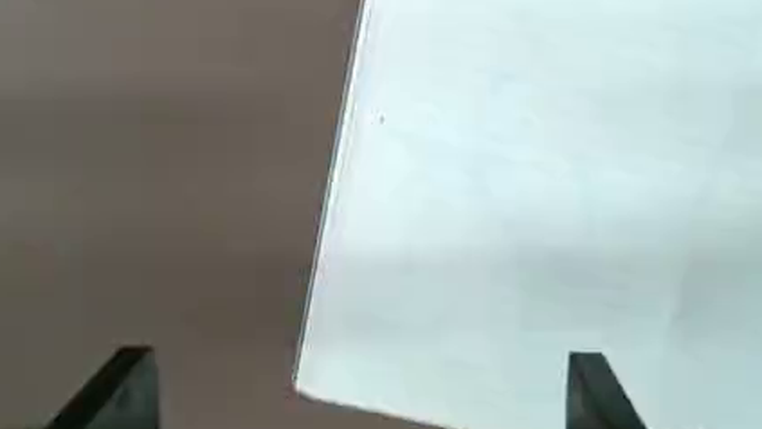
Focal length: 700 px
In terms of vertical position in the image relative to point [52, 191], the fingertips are further down.
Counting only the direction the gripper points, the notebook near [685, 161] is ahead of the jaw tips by 12.6 cm.
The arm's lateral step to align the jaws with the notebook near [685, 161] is 11.8 cm to the right.
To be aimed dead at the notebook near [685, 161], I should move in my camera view up.
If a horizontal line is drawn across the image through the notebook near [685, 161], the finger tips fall below it.
